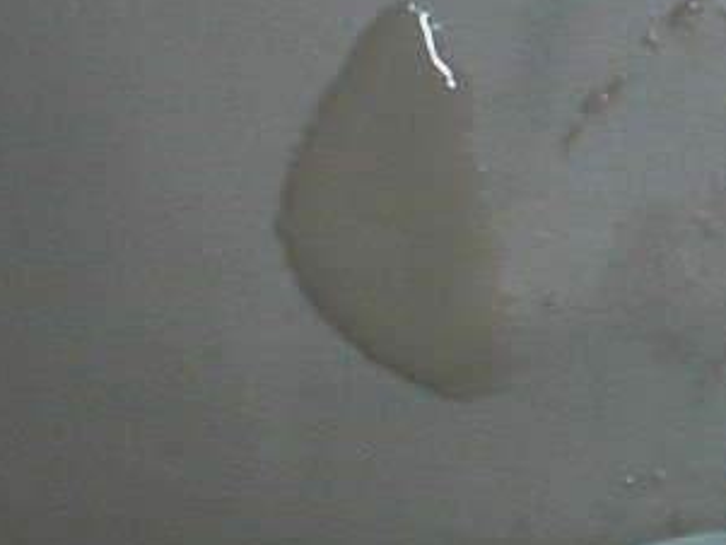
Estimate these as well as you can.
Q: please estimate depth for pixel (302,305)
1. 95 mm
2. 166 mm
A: 2
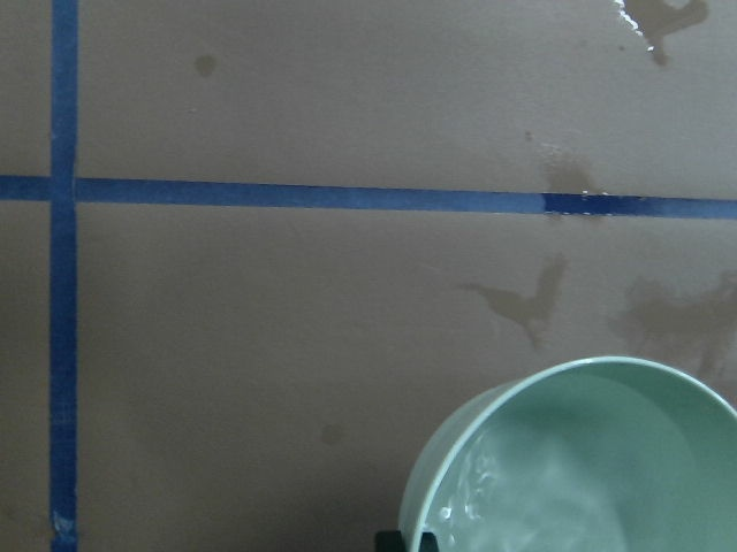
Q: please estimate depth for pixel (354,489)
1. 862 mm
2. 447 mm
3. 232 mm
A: 3
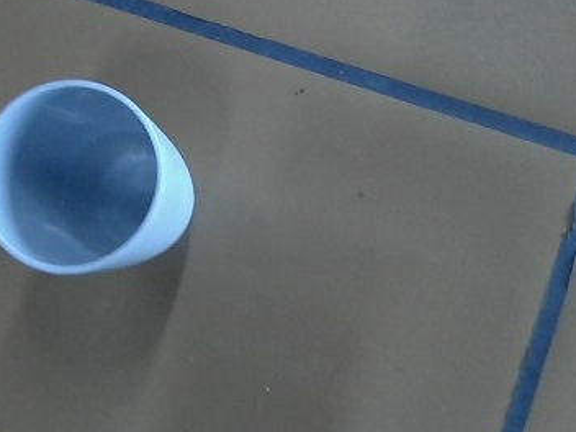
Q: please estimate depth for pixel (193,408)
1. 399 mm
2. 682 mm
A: 1
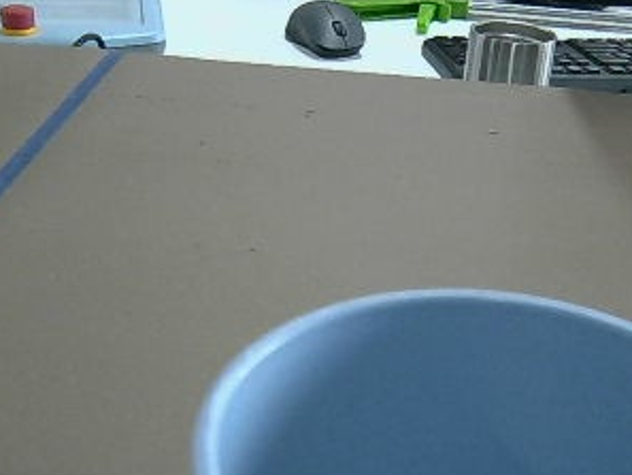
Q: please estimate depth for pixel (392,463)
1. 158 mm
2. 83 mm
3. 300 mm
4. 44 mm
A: 1
